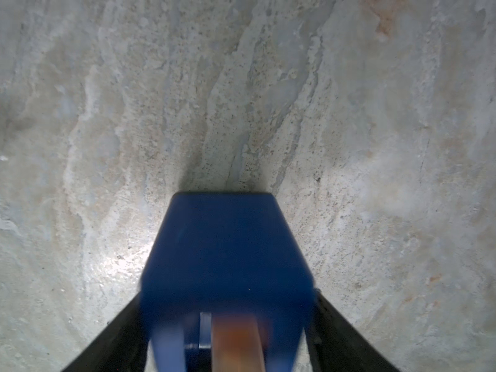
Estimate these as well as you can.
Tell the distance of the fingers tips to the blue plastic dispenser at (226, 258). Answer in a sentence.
The gap from the gripper tips to the blue plastic dispenser at (226, 258) is around 2.9 cm.
